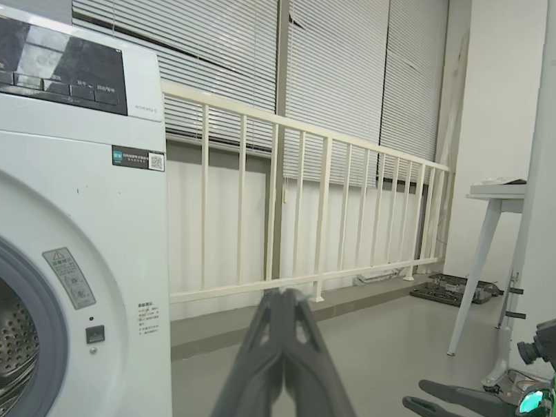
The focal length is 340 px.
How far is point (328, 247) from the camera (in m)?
1.87
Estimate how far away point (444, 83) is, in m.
2.56
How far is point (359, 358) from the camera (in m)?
1.36
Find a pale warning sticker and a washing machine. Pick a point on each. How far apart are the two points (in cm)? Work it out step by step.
Pale warning sticker: pixel (58, 257), depth ≈ 39.1 cm
Washing machine: pixel (61, 387), depth ≈ 41.1 cm
Difference in the image plane ≈ 16.1 cm
Depth difference = 41.1 - 39.1 = 2.0 cm
Distance = √(difference in the image plane² + depth difference²) = √(16.1² + 2.0²) = 16.2 cm
